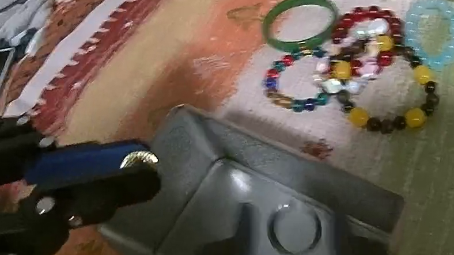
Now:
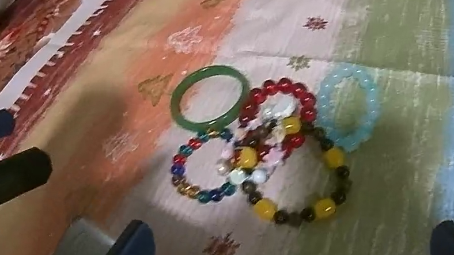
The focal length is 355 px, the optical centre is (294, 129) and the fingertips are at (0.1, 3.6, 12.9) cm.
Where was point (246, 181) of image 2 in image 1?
[341, 90]
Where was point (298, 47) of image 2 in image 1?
out of view
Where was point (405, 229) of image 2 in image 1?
out of view
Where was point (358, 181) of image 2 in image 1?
[444, 97]
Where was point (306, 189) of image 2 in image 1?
[396, 101]
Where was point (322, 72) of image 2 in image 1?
[407, 3]
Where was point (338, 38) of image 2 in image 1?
out of view
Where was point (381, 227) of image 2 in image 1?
out of view
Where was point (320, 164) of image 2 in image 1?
[409, 80]
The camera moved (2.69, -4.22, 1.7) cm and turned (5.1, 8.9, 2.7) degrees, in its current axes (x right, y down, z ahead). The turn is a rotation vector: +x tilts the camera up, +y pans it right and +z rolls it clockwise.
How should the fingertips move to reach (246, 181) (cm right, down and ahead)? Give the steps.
Same point in image 1: (341, 90)
Lens distortion: small
Corrected for the turn = (341, 90) rotated by (-5.1, -8.9, -2.7) degrees = (284, 121)
Parallax in y = 121 - 181 = -60 px
Pixels from centre = 121 - 129 = -8 px
Depth = (focal length · move down - pixels from centre · move ahead) / parallax = (355 · (-4.22) - (-8) · 1.7) / (-60) = (-1498.1 - (-13.6)) / (-60) = -1484.5 / (-60) = 24.7 cm
Right of the camera = (x - centre x) · depth / focal length = (246 - 294) · 24.7 / 355 = -3.3 cm
Down from the camera = (y - centre y) · depth / focal length = (181 - 129) · 24.7 / 355 = 3.6 cm
From the fingertips = (right, down, depth) - fingertips = (-3.3, 3.6, 24.7) - (0.1, 3.6, 12.9) = (-3.4, 0.0, 11.8) cm
Would closing now pinch that exact spot? no
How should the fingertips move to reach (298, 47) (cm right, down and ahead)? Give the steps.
Same point in image 1: out of view, so can't triangulate
Estimated depth ≈ 33.1 cm
Right of the camera ≈ 0.4 cm
Down from the camera ≈ -7.8 cm
From the fingertips = (right, down, depth) - fingertips = (0.4, -7.8, 33.1) - (0.1, 3.6, 12.9) = (0.3, -11.4, 20.2) cm
Would closing now pinch that exact spot? no
